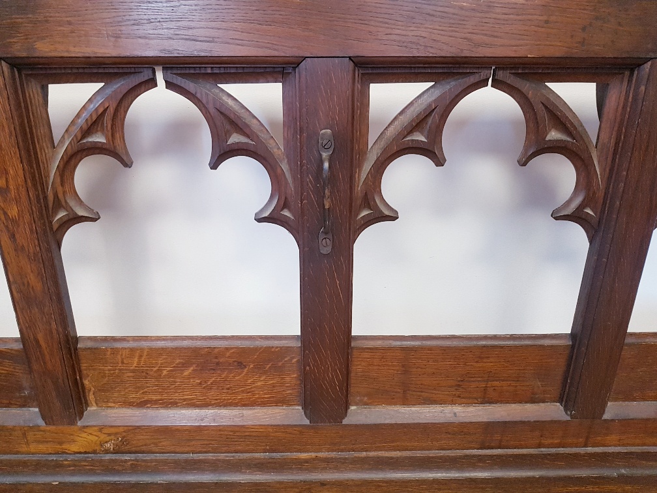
How wide should I open the fingers to get around the wooden plank @ x=331, y=266? In centimetres, please. A rough figure will do. -> 6cm.
How wide should I open the fingers to get around the carved wooden arch @ x=538, y=142? In centimetres, please. A rough figure will do. -> 23cm.
Which is nearer to the camera, would you say: the oak wood panel @ x=190, y=372 or the carved wooden leaf motif @ x=91, y=142? -> The carved wooden leaf motif.
